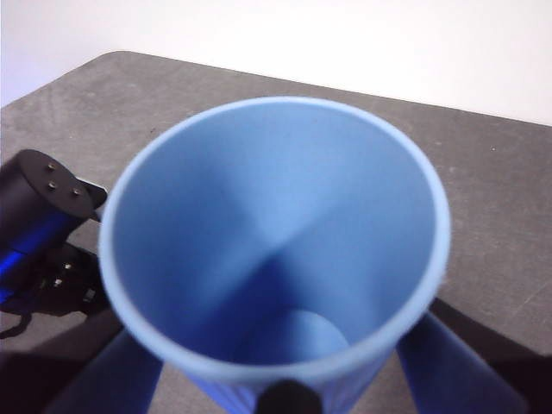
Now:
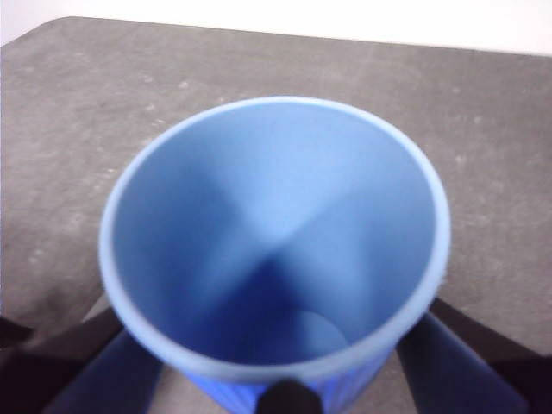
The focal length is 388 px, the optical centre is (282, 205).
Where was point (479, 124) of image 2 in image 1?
[452, 173]
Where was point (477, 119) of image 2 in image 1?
[452, 169]
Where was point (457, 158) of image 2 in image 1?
hidden
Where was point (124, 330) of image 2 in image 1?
on the gripper
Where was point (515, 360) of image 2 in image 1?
on the gripper
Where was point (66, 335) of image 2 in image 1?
on the gripper
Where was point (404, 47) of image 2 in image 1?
[401, 103]
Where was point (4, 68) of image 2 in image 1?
[69, 91]
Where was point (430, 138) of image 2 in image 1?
hidden
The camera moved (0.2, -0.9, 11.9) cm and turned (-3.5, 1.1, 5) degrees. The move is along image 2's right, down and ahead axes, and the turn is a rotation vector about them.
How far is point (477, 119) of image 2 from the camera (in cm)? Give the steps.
Same point in image 1: (452, 169)
Lens distortion: small
Without the rotation = (452, 169) rotated by (3.5, -1.1, -5) degrees = (440, 131)
Shift in x = 440 - 477 = -37 px
Pixels from centre = 440 - 282 = 158 px
Depth = (focal length * move right - pixels from centre * move ahead) / shift = (388 * 0.2 - 158 * 11.9) / (-37) = (77.6 - 1880.2) / (-37) = -1802.6 / (-37) = 48.7 cm
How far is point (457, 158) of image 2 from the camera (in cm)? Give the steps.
Same point in image 1: hidden, so can't triangulate
Estimated depth: about 44.1 cm
